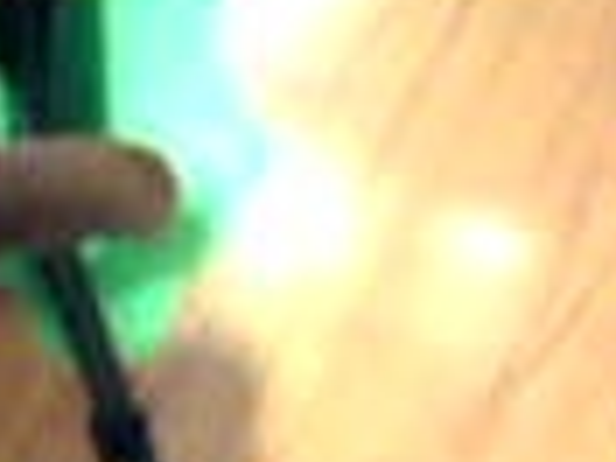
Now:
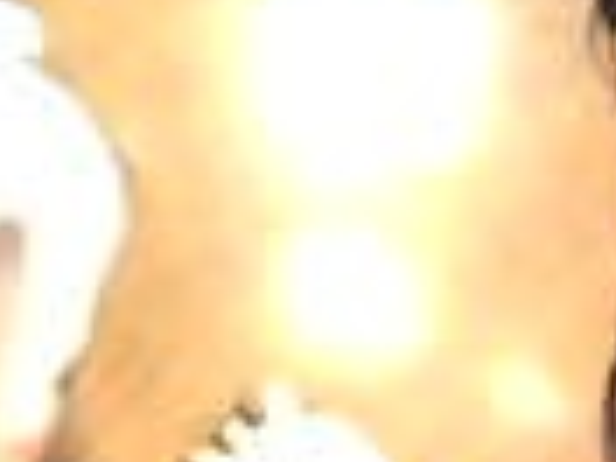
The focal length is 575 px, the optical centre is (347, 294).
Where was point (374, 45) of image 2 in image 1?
out of view
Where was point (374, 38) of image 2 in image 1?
out of view
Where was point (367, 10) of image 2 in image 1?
out of view
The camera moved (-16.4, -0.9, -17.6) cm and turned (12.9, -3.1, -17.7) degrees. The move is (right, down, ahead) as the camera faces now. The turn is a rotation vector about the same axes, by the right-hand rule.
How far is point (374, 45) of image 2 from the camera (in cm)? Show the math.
Match in image 1: out of view, so can't triangulate
Estimated depth ≈ 21.7 cm
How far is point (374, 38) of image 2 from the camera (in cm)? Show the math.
Match in image 1: out of view, so can't triangulate
Estimated depth ≈ 21.7 cm
